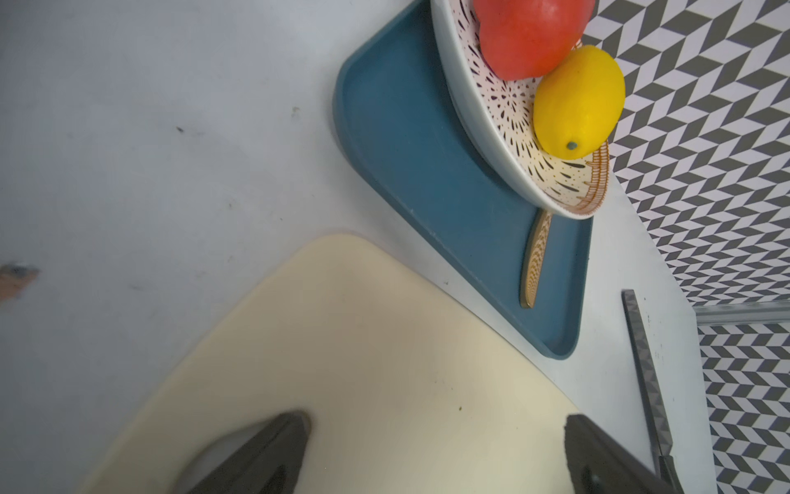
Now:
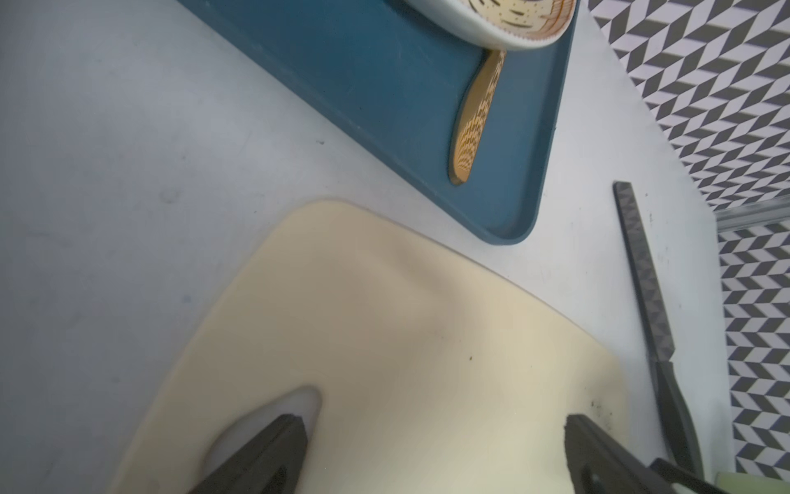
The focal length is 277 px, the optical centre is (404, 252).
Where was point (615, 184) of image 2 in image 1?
[623, 293]
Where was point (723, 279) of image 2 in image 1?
[704, 370]
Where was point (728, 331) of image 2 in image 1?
[711, 421]
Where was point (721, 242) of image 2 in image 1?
[700, 335]
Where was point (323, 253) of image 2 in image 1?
[448, 372]
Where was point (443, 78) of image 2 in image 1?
[514, 221]
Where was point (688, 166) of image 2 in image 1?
[672, 268]
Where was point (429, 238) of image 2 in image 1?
[507, 352]
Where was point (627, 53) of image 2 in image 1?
[627, 180]
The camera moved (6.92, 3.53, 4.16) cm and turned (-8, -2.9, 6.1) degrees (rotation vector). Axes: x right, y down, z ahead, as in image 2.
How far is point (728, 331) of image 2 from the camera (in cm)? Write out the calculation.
Match in image 1: (711, 421)
Lens distortion: small, but non-square pixels can throw off triangulation
Depth ~ 53.0 cm
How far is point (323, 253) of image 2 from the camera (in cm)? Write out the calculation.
Match in image 1: (448, 372)
Lens distortion: small, but non-square pixels can throw off triangulation
Depth ~ 11.3 cm
